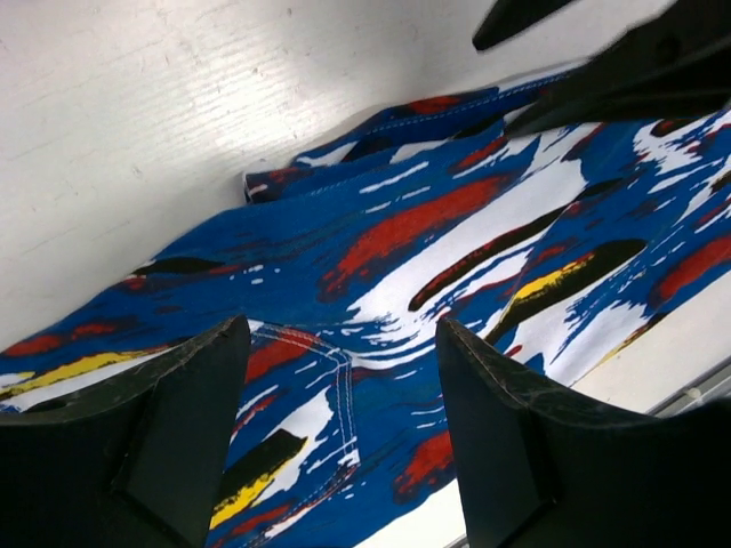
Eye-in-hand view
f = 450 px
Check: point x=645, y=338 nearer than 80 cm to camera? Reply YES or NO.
YES
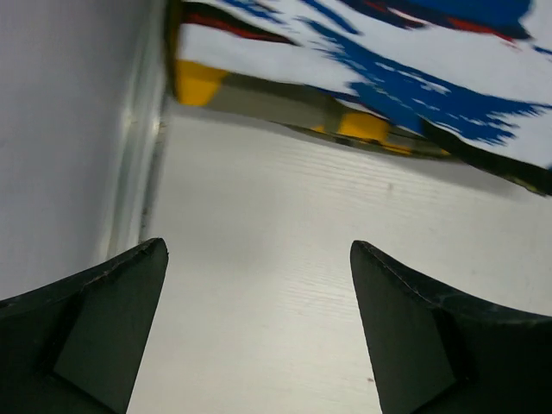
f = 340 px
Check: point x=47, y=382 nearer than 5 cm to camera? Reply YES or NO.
NO
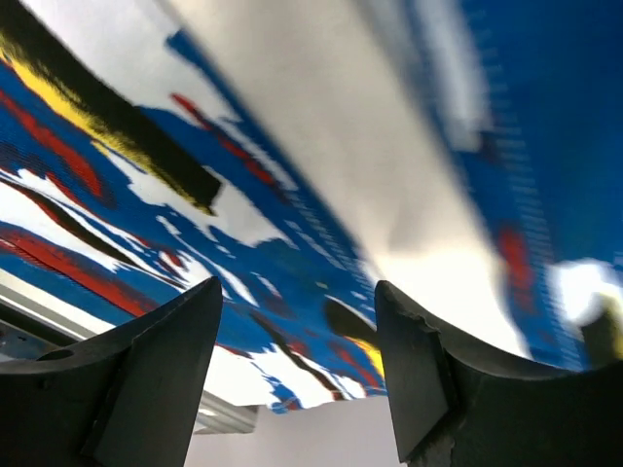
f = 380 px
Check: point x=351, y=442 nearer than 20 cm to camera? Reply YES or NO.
NO
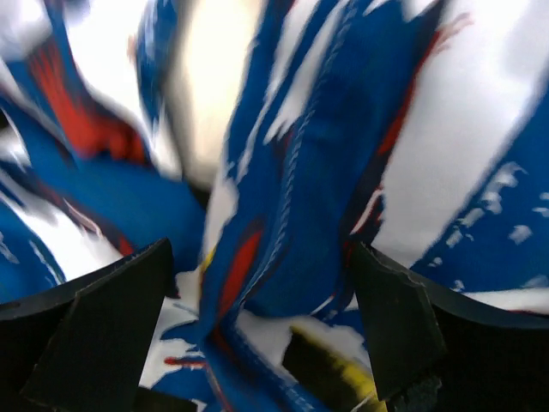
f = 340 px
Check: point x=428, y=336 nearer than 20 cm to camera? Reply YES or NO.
YES
